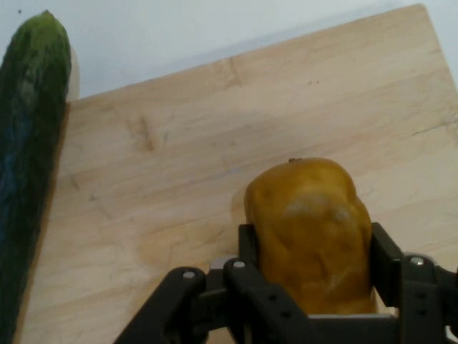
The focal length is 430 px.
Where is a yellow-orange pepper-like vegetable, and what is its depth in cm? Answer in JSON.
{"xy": [311, 228], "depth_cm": 15.8}
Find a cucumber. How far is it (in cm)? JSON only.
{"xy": [29, 157], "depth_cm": 23.2}
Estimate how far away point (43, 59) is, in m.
0.243
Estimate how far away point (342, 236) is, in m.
0.158
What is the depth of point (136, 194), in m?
0.244
